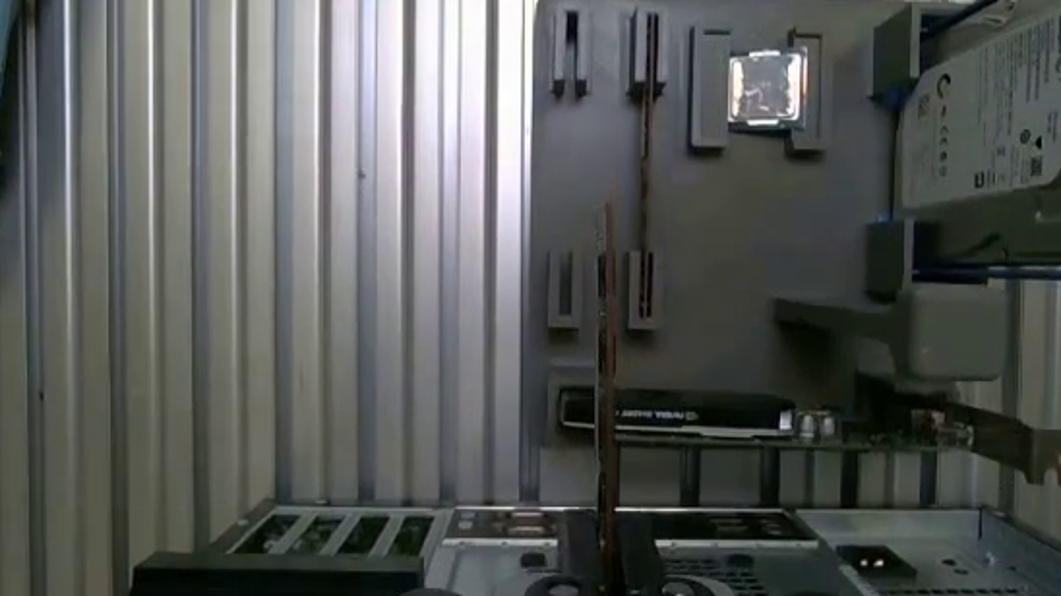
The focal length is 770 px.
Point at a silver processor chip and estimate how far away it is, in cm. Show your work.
Position in the image: (765, 78)
Opposite edges: (728, 89), (806, 89)
Apparent span = 806 - 728 = 78 px
Physical span ~ 3.5 cm
Depth = focal length * physical span / apparent span = 770 * 3.5 / 78 = 34.6 cm
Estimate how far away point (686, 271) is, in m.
0.36
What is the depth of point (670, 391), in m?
0.33
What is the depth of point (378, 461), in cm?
36.6
